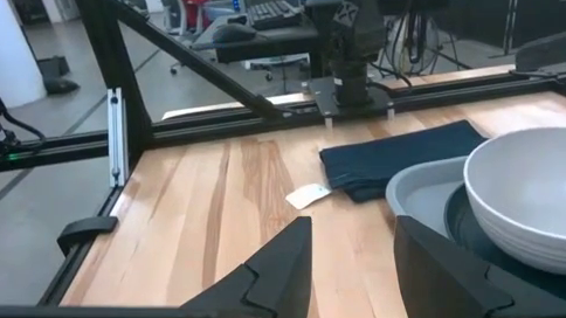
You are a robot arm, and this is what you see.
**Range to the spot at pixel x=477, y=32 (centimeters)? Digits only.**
400.5

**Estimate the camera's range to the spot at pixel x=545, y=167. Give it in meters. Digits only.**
0.344

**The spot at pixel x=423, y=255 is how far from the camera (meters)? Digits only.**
0.079

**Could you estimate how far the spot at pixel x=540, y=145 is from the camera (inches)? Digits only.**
13.5

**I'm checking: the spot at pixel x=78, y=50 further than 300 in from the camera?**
Nope

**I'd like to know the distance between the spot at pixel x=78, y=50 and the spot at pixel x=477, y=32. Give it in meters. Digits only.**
5.056

